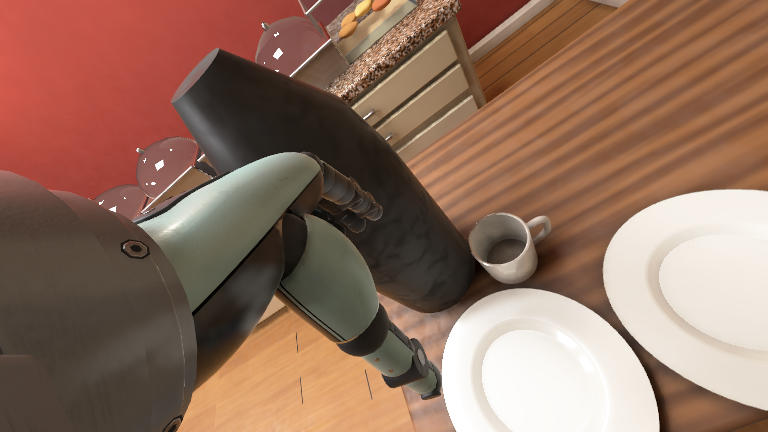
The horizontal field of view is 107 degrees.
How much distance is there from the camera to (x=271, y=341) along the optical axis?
1956 millimetres

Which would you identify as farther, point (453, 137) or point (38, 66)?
point (38, 66)

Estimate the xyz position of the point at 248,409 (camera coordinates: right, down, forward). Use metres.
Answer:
(-0.842, 1.202, 1.787)

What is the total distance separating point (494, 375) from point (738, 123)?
0.519 m

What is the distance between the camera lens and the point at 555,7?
2010 millimetres

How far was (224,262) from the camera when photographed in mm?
62

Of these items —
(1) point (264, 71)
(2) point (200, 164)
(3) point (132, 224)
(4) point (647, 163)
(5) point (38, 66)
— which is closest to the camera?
(3) point (132, 224)

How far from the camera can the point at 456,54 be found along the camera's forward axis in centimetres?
107.4

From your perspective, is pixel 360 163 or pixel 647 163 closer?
pixel 360 163

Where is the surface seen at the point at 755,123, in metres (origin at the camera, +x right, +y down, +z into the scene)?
(0.535, -0.133, 0.414)

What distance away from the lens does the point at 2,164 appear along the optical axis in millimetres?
1807

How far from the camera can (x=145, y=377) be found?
1.54 inches

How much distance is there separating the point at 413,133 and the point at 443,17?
0.441 metres

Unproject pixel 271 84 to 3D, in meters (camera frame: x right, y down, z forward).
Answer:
(-0.095, -0.111, 0.243)

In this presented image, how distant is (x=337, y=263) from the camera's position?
3.58 inches

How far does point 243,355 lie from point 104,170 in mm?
1620

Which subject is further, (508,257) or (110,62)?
(110,62)

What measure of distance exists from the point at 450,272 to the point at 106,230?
17.50 inches

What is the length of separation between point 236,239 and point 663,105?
69.3cm

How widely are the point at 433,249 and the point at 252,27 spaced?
1931 millimetres

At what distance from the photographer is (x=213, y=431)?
6.084 feet

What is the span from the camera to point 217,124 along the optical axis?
0.230m

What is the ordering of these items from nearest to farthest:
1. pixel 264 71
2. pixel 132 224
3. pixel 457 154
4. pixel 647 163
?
pixel 132 224, pixel 264 71, pixel 647 163, pixel 457 154
